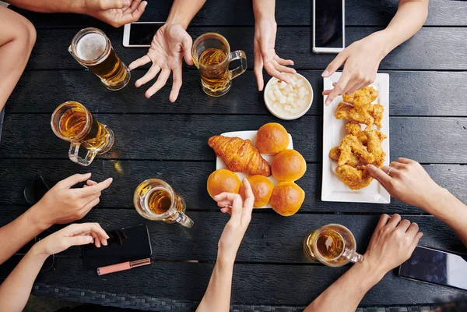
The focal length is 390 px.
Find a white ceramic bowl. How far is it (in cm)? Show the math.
Position in the image: (290, 115)
Edges: (265, 103), (312, 99)
Apparent span = sqrt((312 - 265)^2 + (103 - 99)^2) = 47 px
Actual span: about 10.9 cm
Distance = focal length * actual span / apparent span = 390 * 10.9 / 47 = 90.4 cm
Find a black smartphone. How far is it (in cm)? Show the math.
Position in the image: (119, 247)
Edges: (83, 260), (149, 237)
Apparent span = sqrt((149 - 83)^2 + (260 - 237)^2) = 70 px
Actual span: about 15.5 cm
Distance = focal length * actual span / apparent span = 390 * 15.5 / 70 = 86.4 cm
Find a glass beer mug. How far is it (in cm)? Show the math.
Position in the image: (81, 132)
Edges: (57, 108), (103, 153)
Apparent span = sqrt((103 - 57)^2 + (153 - 108)^2) = 64 px
Actual span: about 14.1 cm
Distance = focal length * actual span / apparent span = 390 * 14.1 / 64 = 85.9 cm
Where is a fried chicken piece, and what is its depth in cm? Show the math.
Position in the image: (375, 145)
Edges: (370, 125), (380, 167)
Apparent span = sqrt((380 - 370)^2 + (167 - 125)^2) = 43 px
Actual span: about 9.3 cm
Distance = focal length * actual span / apparent span = 390 * 9.3 / 43 = 84.3 cm
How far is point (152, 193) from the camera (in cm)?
85.4
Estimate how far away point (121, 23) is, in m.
0.938
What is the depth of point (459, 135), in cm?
90.3
